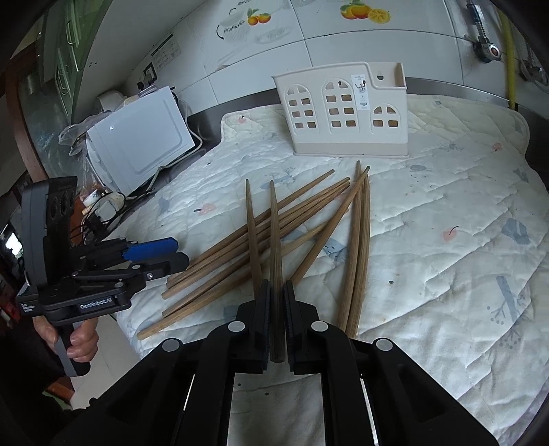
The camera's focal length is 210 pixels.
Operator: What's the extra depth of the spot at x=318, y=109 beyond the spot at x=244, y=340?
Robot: 18.8 cm
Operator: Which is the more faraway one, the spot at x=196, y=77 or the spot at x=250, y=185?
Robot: the spot at x=196, y=77
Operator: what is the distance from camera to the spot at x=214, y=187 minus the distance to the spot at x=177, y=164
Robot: -27.6 cm
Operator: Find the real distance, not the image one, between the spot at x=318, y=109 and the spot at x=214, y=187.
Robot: 20.3 cm
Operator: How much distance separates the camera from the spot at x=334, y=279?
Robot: 15.2 cm
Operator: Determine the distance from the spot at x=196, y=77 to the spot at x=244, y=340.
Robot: 73.3 cm
